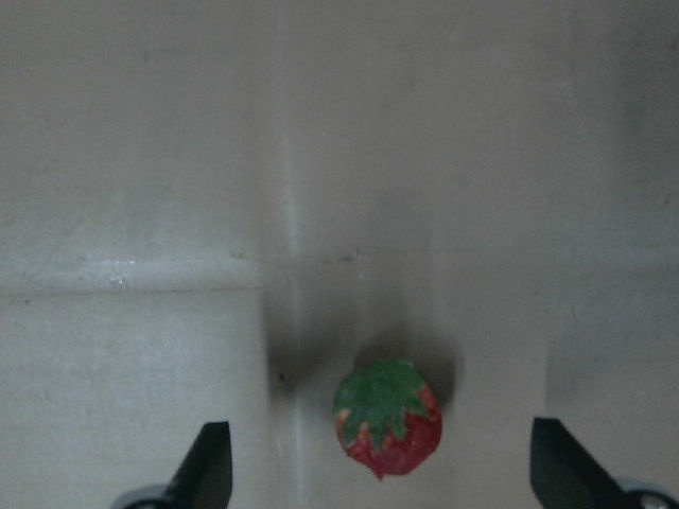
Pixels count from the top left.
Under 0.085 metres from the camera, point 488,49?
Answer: no
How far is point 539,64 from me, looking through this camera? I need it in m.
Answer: Point 539,64 is at a depth of 0.150 metres.
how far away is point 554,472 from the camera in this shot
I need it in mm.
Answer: The camera is separated from point 554,472 by 129 millimetres.
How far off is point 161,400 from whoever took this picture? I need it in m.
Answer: The z-distance from the camera to point 161,400 is 0.166 metres.
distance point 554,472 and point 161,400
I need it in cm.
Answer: Point 554,472 and point 161,400 sit about 12.2 centimetres from each other.
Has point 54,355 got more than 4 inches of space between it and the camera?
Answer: yes
